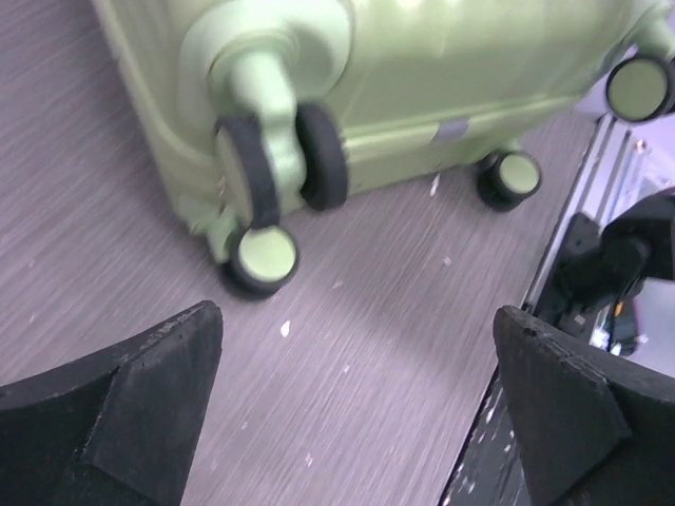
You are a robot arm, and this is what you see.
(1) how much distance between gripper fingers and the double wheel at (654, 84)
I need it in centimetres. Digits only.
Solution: 34.6
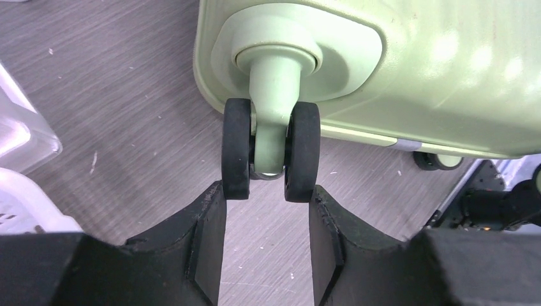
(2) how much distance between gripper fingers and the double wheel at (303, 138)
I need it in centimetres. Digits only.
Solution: 3.8
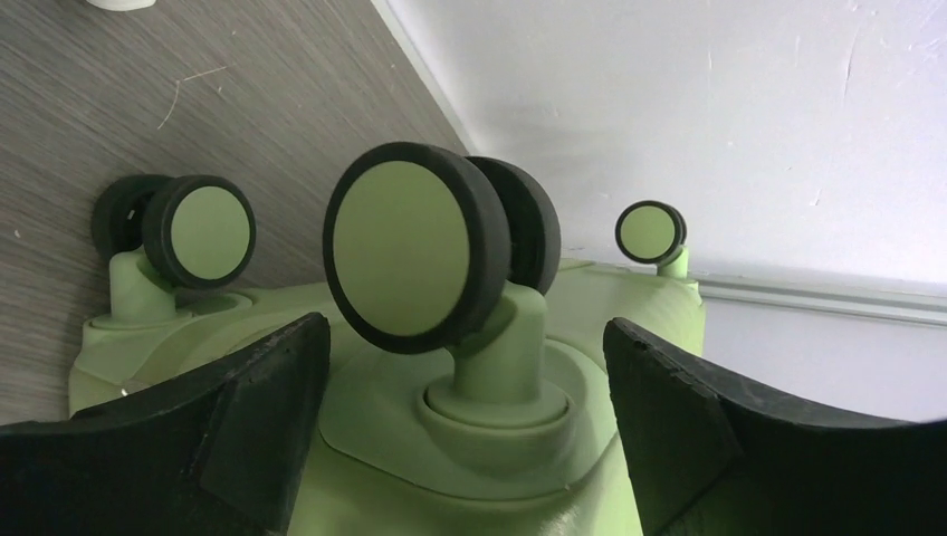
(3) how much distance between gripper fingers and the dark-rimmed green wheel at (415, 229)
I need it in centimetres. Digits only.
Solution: 4.5
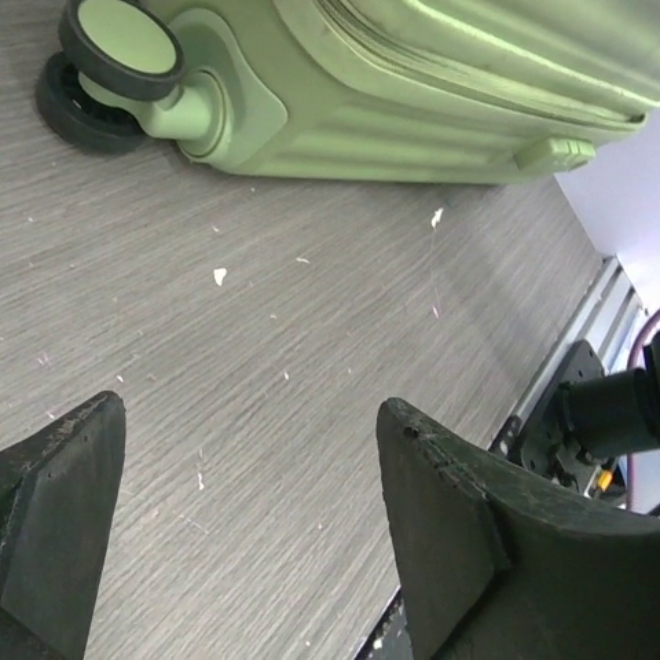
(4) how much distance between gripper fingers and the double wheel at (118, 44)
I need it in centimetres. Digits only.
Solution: 18.2
